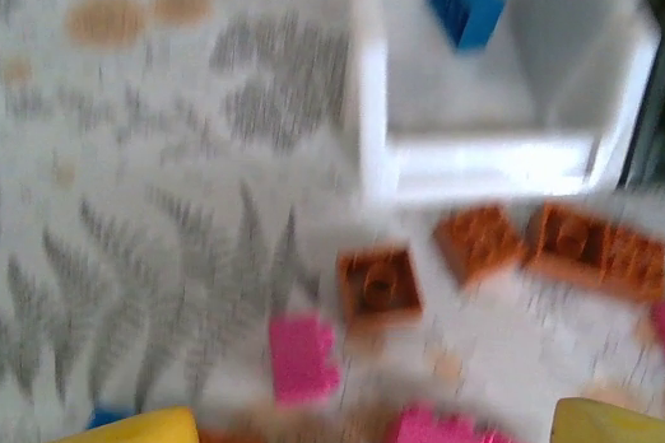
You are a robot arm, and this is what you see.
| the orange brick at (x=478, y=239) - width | 3cm |
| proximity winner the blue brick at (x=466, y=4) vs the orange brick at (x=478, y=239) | the orange brick |
